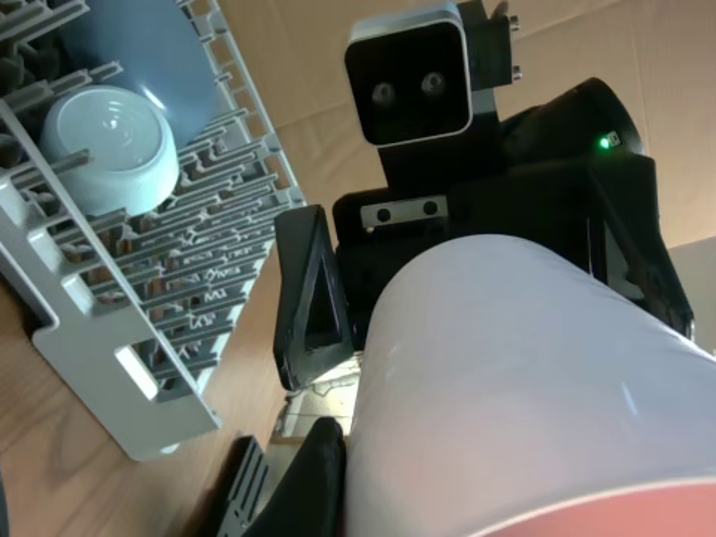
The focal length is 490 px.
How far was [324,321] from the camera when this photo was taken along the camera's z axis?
0.190 metres

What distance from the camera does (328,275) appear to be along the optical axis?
0.628 feet

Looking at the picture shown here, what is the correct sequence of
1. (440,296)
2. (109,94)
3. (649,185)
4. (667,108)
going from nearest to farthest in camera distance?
1. (440,296)
2. (649,185)
3. (109,94)
4. (667,108)

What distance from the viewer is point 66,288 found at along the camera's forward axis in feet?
1.170

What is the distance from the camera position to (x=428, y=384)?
0.064m

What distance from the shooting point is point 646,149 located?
74.2 centimetres

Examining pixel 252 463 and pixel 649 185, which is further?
pixel 252 463

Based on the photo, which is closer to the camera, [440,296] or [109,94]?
[440,296]

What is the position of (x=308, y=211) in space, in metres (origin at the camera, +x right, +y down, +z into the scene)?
(-0.020, -0.023, 0.191)

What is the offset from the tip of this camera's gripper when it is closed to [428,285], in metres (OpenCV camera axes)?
(0.016, -0.030, 0.002)

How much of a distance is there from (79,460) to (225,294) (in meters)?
0.281

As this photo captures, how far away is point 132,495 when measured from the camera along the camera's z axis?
0.440 m

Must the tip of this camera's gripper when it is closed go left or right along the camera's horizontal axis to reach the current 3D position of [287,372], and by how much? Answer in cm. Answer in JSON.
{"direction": "left", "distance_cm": 1.8}

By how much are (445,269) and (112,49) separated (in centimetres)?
46.8

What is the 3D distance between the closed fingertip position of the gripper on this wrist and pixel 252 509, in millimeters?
560

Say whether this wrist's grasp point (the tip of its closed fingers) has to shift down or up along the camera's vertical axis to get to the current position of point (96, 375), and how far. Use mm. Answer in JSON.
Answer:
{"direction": "down", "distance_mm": 55}

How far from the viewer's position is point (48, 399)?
1.263 ft

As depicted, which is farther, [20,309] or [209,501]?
[209,501]

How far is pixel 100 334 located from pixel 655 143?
0.783 m

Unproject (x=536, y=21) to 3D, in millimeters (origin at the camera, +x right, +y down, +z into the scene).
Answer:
(251, -348, 682)

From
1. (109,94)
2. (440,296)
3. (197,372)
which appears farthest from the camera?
(197,372)

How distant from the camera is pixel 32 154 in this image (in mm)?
308

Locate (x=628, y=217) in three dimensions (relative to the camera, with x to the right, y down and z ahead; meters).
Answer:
(0.081, -0.015, 0.146)

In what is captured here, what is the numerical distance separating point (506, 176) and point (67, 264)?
0.324m

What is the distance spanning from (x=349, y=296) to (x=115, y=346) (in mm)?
258

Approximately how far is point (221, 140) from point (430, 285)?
700mm

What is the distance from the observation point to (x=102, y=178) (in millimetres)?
387
